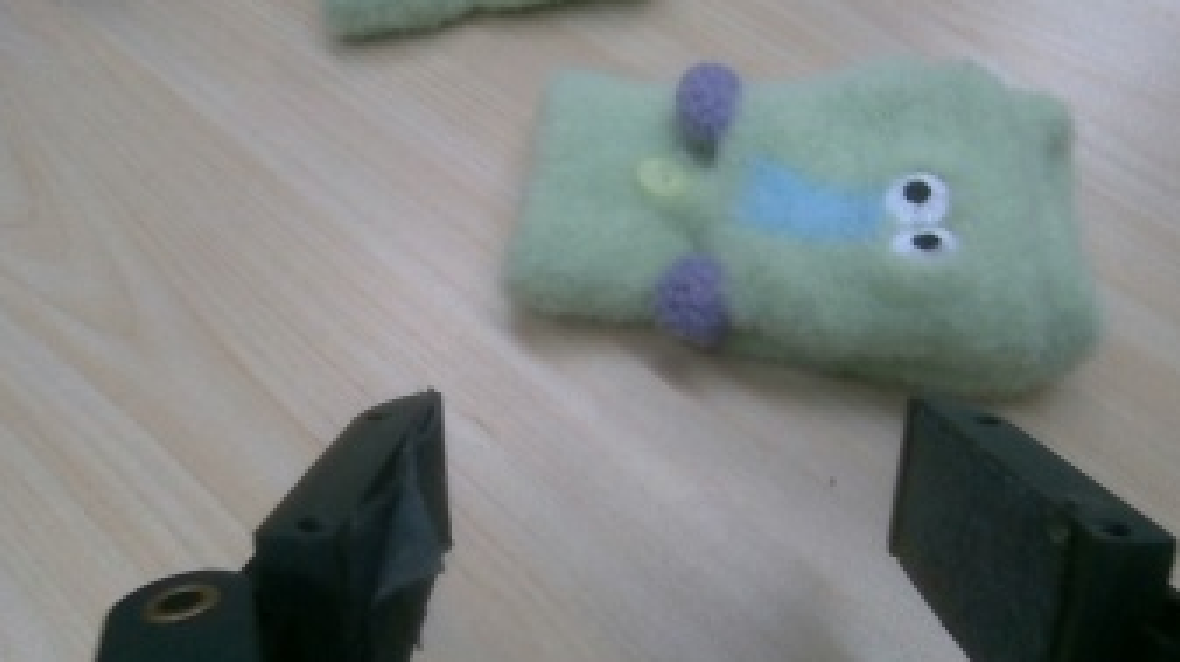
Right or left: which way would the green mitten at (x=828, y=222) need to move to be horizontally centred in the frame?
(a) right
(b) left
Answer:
b
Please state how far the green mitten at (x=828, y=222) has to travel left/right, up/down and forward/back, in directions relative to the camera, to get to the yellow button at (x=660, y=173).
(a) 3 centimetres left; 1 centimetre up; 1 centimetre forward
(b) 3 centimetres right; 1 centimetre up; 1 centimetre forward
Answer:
a
